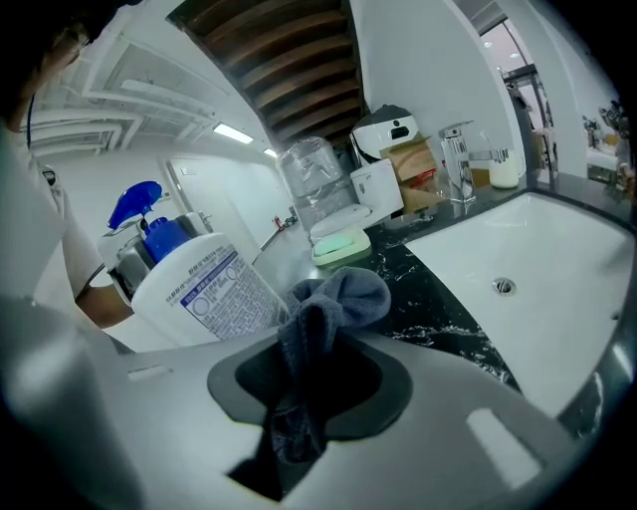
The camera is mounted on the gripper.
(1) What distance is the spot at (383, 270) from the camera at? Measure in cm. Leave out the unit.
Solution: 20.5
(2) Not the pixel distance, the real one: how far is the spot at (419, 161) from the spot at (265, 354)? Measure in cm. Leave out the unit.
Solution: 116.4
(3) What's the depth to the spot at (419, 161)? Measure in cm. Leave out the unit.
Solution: 76.7
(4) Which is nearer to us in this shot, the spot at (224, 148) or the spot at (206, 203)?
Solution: spot at (206, 203)
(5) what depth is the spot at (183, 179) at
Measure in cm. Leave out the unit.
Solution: 151.0
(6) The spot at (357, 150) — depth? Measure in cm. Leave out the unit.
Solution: 117.3
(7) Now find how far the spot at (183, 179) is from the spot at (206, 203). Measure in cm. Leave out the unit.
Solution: 47.3
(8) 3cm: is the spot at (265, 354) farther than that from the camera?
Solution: Yes
